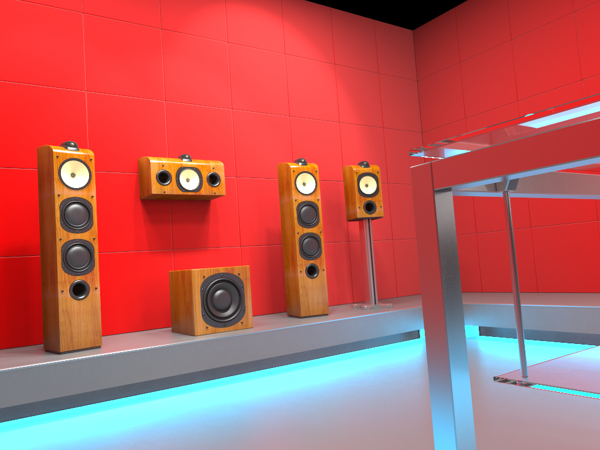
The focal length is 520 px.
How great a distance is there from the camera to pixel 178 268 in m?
3.42

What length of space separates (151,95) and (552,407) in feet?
9.46

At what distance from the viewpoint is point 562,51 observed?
3.79 metres

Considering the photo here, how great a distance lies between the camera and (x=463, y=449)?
0.43 metres

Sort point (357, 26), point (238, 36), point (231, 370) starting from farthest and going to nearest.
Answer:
point (357, 26), point (238, 36), point (231, 370)

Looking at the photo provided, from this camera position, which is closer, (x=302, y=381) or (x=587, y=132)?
(x=587, y=132)

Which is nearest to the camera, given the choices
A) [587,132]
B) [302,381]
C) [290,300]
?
[587,132]

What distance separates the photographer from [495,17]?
4.24 meters

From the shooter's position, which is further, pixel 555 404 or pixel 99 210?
pixel 99 210

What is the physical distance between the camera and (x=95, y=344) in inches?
102

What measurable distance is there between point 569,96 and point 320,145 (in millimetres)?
1857

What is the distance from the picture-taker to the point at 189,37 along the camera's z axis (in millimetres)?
3638

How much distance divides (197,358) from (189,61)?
6.85 feet

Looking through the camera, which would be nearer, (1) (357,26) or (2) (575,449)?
(2) (575,449)

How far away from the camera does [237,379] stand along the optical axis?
2.80 m

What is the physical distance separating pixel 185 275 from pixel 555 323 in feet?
7.08

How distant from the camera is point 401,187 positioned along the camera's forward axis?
468 cm

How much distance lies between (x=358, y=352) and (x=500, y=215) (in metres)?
1.77

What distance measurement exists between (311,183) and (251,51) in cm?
121

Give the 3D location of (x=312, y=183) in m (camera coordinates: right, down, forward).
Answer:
(0.08, -0.27, 3.45)

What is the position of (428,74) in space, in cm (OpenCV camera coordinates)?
(119, -140, 483)

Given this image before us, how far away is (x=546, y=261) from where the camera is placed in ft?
12.8

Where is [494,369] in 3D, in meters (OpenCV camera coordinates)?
(0.98, 0.73, 2.62)
